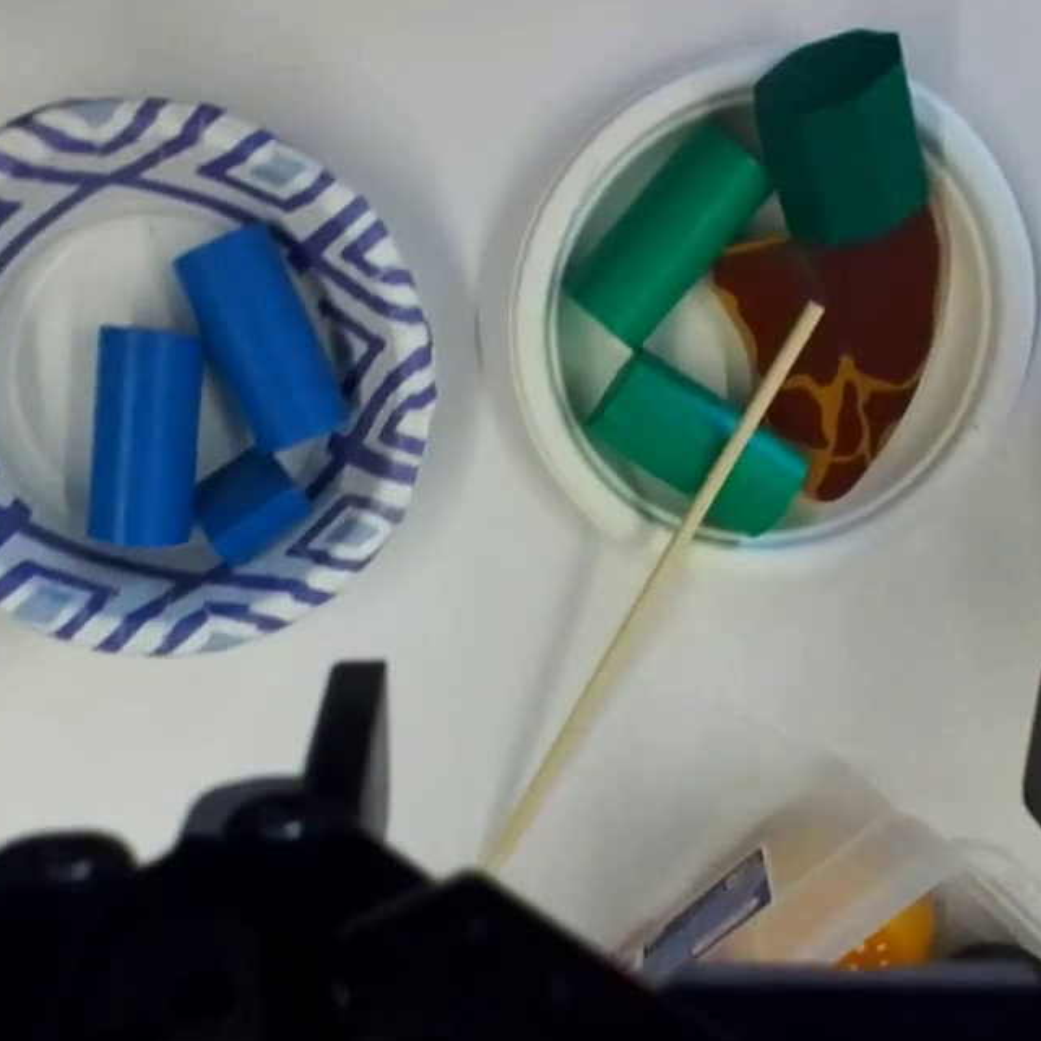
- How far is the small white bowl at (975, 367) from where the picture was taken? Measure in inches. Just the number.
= 14
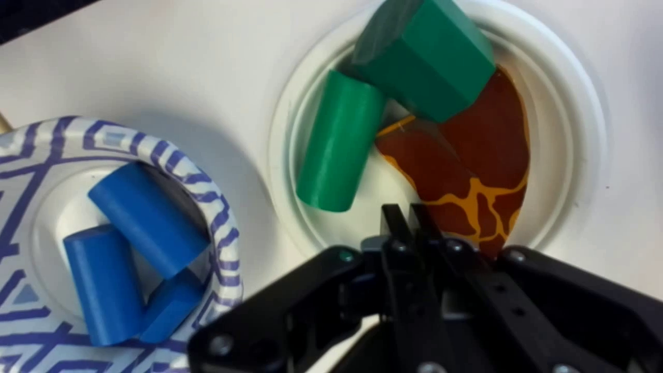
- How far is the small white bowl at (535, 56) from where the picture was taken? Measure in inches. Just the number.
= 6
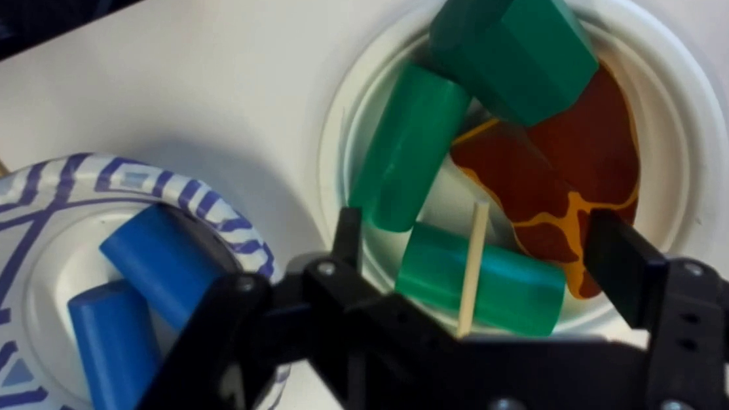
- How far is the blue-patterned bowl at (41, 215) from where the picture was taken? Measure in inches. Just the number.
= 8
